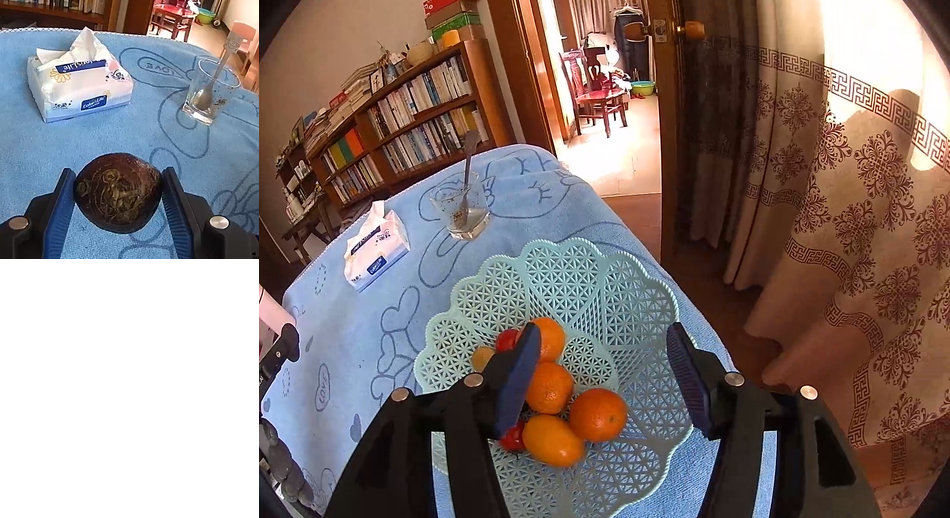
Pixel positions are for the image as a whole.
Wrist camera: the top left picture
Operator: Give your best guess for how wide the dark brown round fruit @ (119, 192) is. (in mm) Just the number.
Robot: 39
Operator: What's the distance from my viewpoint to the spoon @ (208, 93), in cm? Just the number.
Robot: 33.9
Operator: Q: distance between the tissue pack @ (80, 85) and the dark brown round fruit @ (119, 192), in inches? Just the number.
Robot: 8.6
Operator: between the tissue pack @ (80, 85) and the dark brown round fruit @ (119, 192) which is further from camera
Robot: tissue pack
